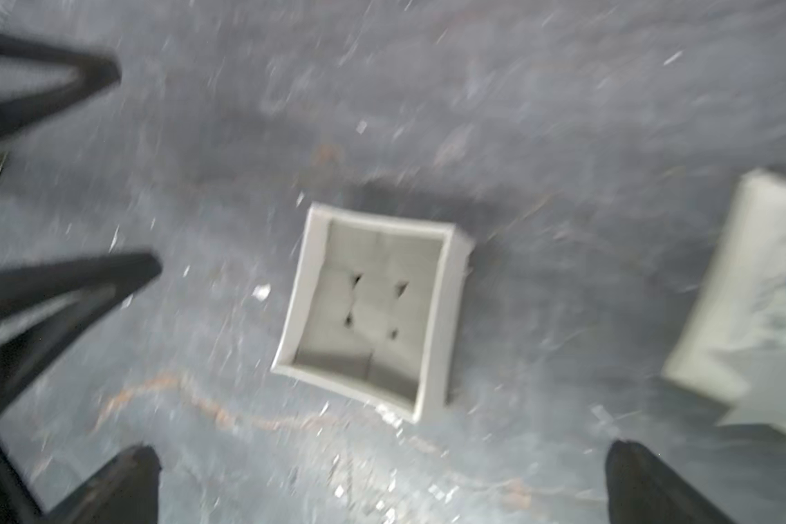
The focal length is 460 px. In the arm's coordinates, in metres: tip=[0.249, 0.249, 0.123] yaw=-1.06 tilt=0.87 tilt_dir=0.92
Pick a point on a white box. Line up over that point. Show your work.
White box: at (381, 269)
Going straight down, the gripper lands at: (506, 417)
Offset right in the picture ≈ -0.050 m
Offset up in the picture ≈ 0.059 m
Picture right, in the arm's axes = (cos(yaw), sin(yaw)) = (cos(-1.06), sin(-1.06)) = (0.489, -0.872)
Picture up, in the arm's axes = (-sin(yaw), cos(yaw)) = (0.872, 0.489)
Move = offset right * picture right + offset up * picture up = -0.050 * (0.489, -0.872) + 0.059 * (0.872, 0.489) = (0.027, 0.072) m
New position = tip + move = (0.249, 0.249) + (0.027, 0.072) = (0.276, 0.321) m
Distance to move = sqrt(0.027^2 + 0.072^2) = 0.077 m
Already lined up (within 0.02 m)? 0.077 >= 0.02, so no
